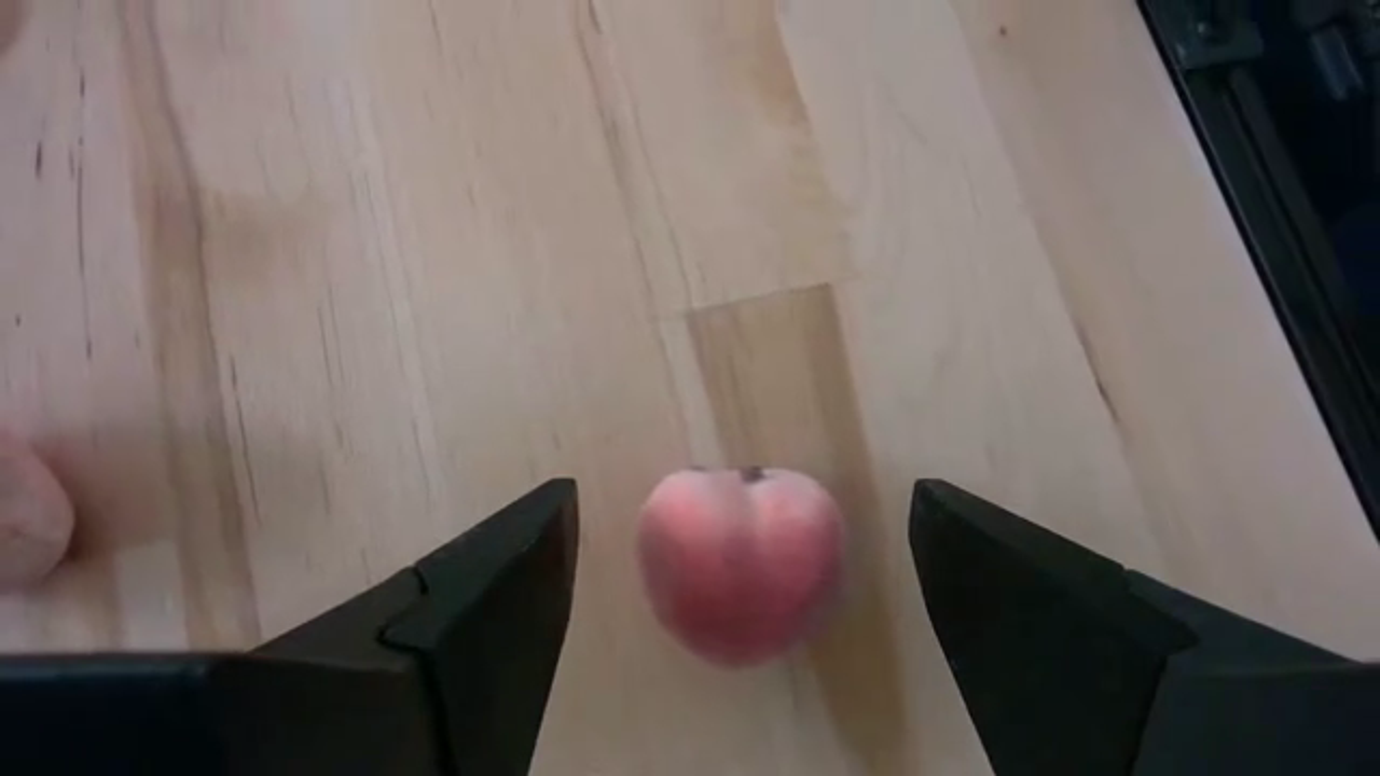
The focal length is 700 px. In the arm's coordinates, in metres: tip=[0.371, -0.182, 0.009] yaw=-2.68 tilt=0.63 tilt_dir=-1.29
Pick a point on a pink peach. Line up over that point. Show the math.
Pink peach: at (740, 555)
Spot straight below the gripper: (759, 516)
Gap right in the picture ~ -0.003 m
Gap up in the picture ~ -0.006 m
Picture right, in the arm's axes = (cos(yaw), sin(yaw)) = (cos(-2.68), sin(-2.68)) = (-0.895, -0.445)
Picture up, in the arm's axes = (-sin(yaw), cos(yaw)) = (0.445, -0.895)
Move = gap right * picture right + gap up * picture up = -0.003 * (-0.895, -0.445) + (-0.006) * (0.445, -0.895) = (0.000, 0.007) m
Target = tip + move = (0.371, -0.182) + (0.000, 0.007) = (0.371, -0.175) m
Distance to move = sqrt(0.000**2 + 0.007**2) = 0.007 m
Lined up to begin with (within 0.02 m)? 0.007 < 0.02, so yes
